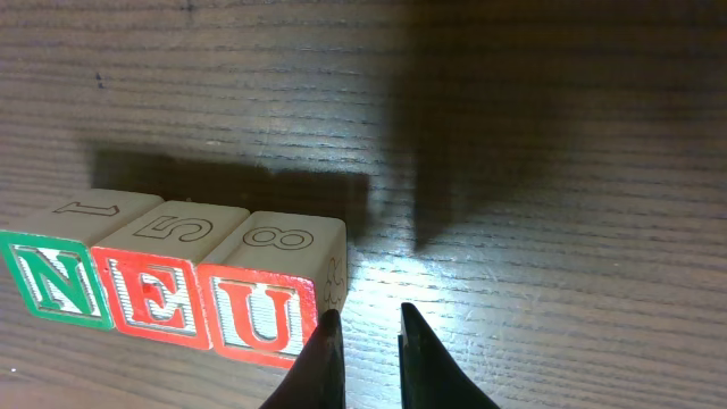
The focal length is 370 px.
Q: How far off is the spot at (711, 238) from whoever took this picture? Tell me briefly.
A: Somewhere near 9.0 cm.
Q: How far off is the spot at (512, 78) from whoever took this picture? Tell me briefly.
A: About 8.5 cm from the camera.
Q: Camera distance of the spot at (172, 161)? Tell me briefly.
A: Looks like 11.3 cm.
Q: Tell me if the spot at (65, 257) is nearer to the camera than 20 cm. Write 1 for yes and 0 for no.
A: 1
